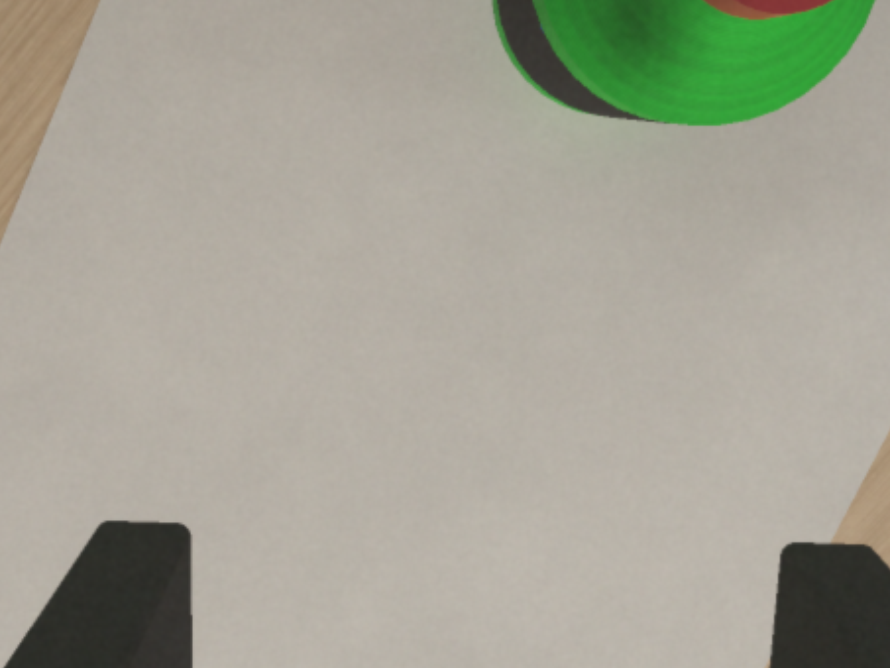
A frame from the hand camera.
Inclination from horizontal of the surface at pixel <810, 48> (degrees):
53 degrees
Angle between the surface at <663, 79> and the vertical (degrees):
37 degrees
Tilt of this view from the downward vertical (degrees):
12 degrees
